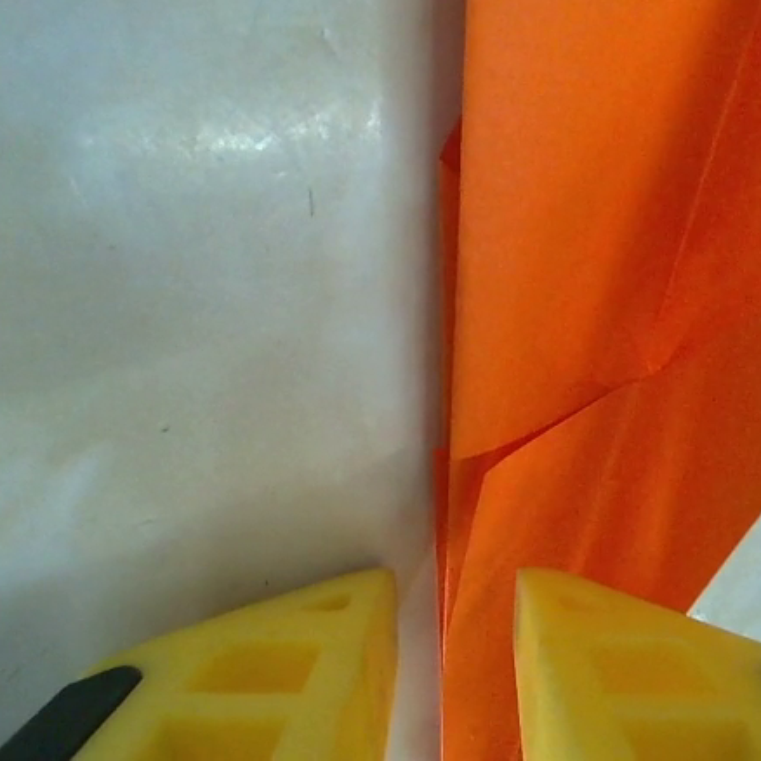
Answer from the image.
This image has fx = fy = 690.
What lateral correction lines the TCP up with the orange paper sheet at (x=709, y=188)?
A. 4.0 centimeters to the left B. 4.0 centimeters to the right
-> B
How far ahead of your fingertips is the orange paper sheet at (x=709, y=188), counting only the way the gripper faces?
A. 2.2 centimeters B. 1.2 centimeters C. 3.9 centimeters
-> C
